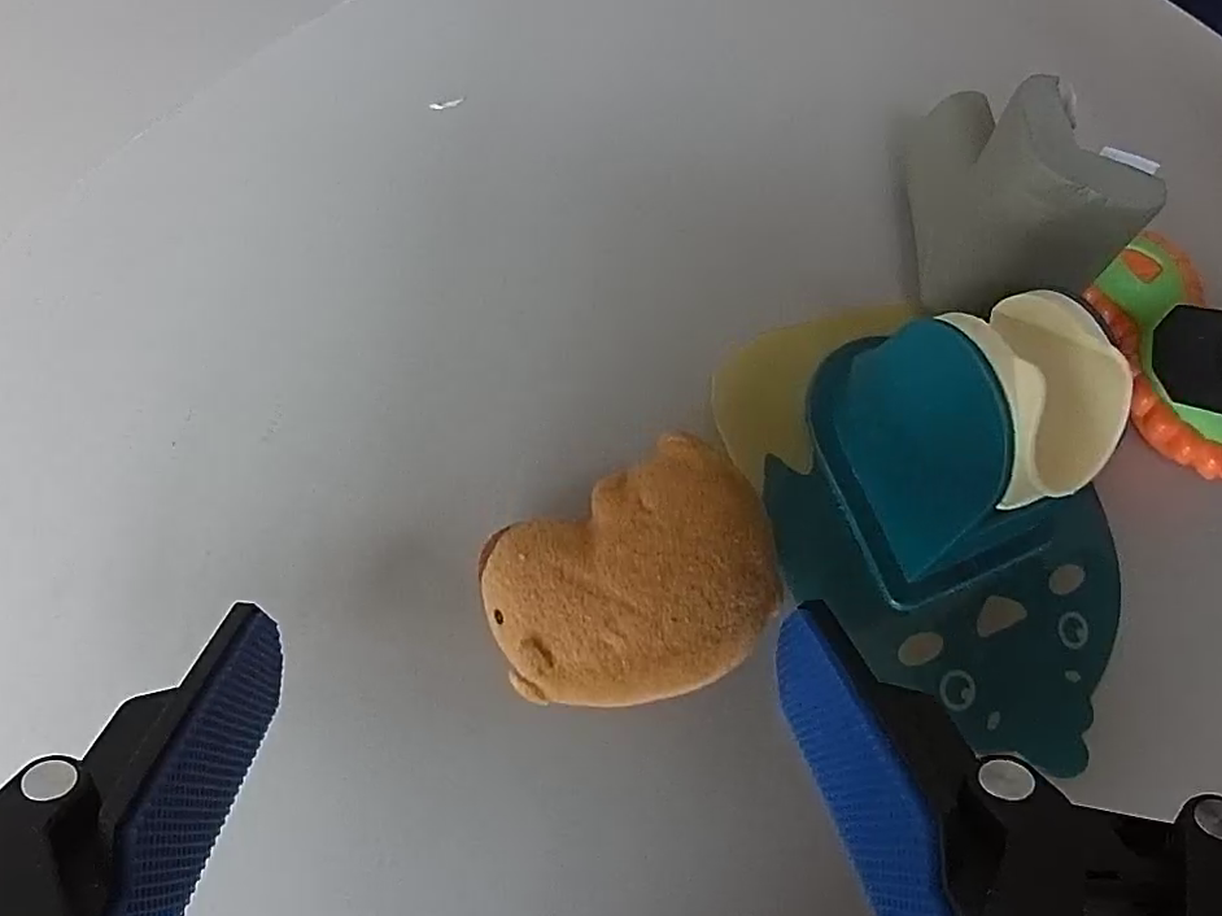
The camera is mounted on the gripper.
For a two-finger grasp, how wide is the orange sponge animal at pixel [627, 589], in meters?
0.043 m
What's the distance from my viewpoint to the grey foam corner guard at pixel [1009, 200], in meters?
0.121 m
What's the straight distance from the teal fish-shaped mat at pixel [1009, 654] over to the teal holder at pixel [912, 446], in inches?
1.8 in
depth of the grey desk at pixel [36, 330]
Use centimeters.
16.9 cm
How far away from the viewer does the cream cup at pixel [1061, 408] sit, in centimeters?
10.5 cm
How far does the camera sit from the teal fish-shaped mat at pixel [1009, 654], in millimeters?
125 mm
